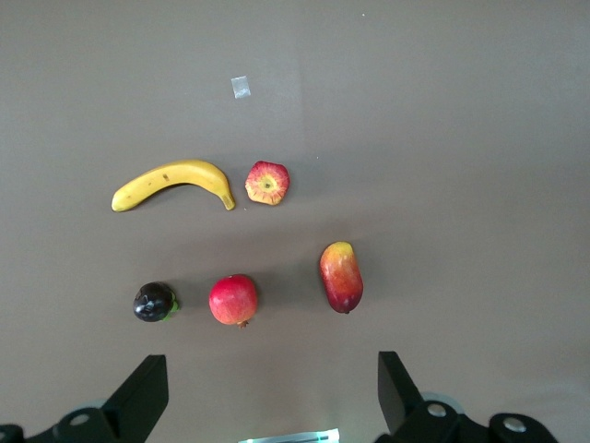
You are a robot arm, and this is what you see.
Question: Tracing a straight line with your finger from the small dark purple fruit at (154, 304) toward the apple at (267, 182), do you move left or right? Format: JSON
Answer: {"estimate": "right"}

Question: In the camera image, is it false that the elongated red-yellow fruit at (338, 268) isn't on the yellow banana's left? Format: JSON
Answer: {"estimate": "no"}

Question: Does nudging the small dark purple fruit at (154, 304) on its right side, as the camera sees it, move it closer or farther, relative to the elongated red-yellow fruit at (338, 268)? Format: JSON
Answer: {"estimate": "farther"}

Question: If the gripper ignored the item closer to the image's bottom edge, which of the yellow banana or the elongated red-yellow fruit at (338, 268) would it pick? Format: JSON
Answer: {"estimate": "the yellow banana"}

